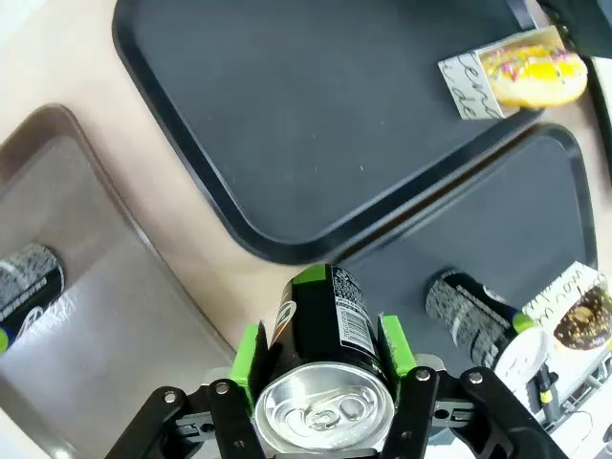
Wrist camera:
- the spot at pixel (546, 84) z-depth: 174 millimetres.
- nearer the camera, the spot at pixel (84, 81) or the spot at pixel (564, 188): The spot at pixel (84, 81).
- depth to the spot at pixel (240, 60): 220 millimetres.
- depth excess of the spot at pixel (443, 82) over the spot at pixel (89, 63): 50 millimetres.
